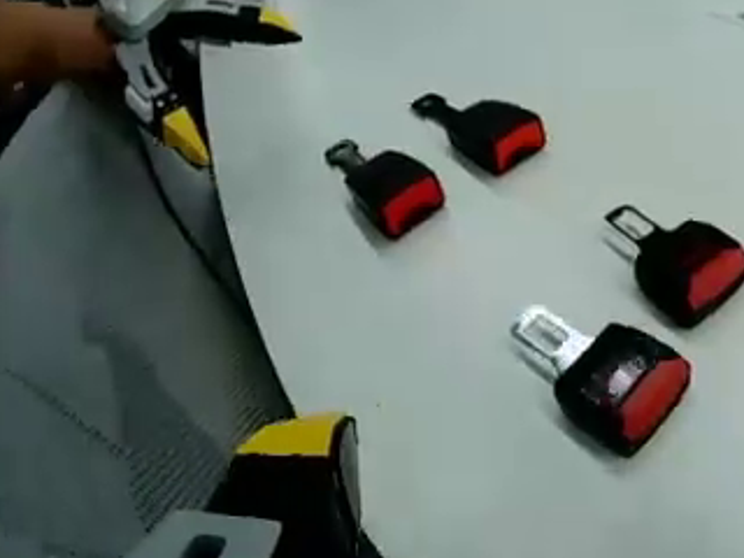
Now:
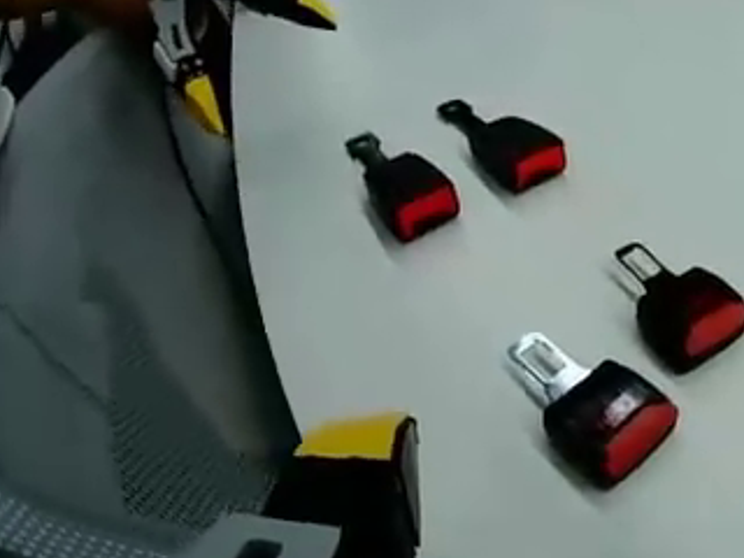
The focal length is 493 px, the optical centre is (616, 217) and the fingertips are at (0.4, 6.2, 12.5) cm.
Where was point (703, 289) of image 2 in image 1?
[698, 241]
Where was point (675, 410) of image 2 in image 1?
[687, 365]
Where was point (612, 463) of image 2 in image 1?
[629, 428]
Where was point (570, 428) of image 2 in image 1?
[583, 398]
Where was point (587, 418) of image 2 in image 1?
[598, 385]
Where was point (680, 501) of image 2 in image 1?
[701, 458]
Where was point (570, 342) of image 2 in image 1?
[572, 312]
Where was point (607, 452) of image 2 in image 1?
[623, 417]
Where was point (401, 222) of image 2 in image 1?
[387, 219]
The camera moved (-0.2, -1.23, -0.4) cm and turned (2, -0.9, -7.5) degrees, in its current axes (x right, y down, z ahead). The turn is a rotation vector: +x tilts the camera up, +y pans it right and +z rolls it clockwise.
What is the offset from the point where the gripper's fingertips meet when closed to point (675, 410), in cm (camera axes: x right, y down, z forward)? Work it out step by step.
In image 1: (687, 365)
Lens distortion: too large to triangulate
Depth by eye: about 22.7 cm
Right of the camera: about 2.9 cm
Down from the camera: about 9.5 cm
Offset = (right, down, depth) - fingertips = (2.9, 9.5, 22.7) - (0.4, 6.2, 12.5) = (2.5, 3.3, 10.2) cm
Between the fingers? no
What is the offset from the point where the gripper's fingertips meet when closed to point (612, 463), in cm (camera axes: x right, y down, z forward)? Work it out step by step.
In image 1: (629, 428)
Lens distortion: too large to triangulate
Depth by eye: about 20.1 cm
Right of the camera: about -0.2 cm
Down from the camera: about 11.0 cm
Offset = (right, down, depth) - fingertips = (-0.2, 11.0, 20.1) - (0.4, 6.2, 12.5) = (-0.6, 4.8, 7.6) cm
Between the fingers? no
